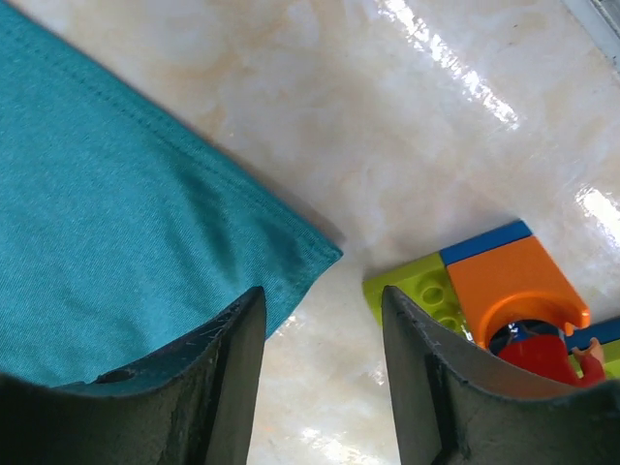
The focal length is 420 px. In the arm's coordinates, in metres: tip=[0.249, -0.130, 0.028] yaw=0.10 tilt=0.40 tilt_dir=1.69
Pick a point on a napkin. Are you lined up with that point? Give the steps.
Napkin: at (69, 193)
Where the gripper would land: (324, 268)
Error right in the picture ≈ -0.090 m
Error up in the picture ≈ 0.031 m
Picture right, in the arm's axes = (cos(yaw), sin(yaw)) = (cos(0.10), sin(0.10)) = (0.995, 0.100)
Picture up, in the arm's axes = (-sin(yaw), cos(yaw)) = (-0.100, 0.995)
Move = error right × picture right + error up × picture up = -0.090 × (0.995, 0.100) + 0.031 × (-0.100, 0.995) = (-0.093, 0.022) m
Goal = tip + move = (0.249, -0.130) + (-0.093, 0.022) = (0.156, -0.108) m
Distance to move = √((-0.093)² + 0.022²) = 0.096 m
Lined up (within 0.02 m)? 0.096 ≥ 0.02, so no
